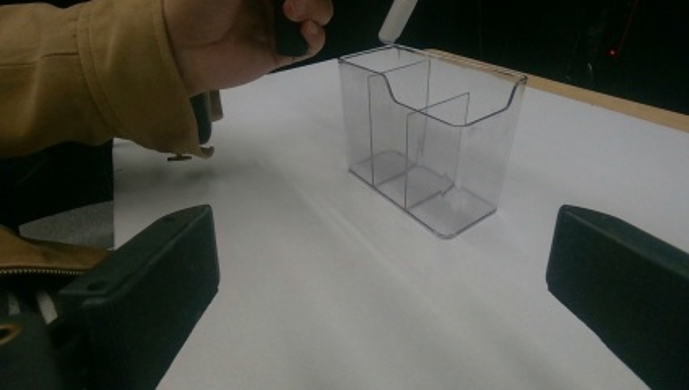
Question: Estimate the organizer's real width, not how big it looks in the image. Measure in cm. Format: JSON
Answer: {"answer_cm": 12.8}

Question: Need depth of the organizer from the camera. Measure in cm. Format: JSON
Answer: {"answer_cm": 21.7}

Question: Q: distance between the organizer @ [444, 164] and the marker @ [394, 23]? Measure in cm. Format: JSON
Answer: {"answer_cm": 9.3}

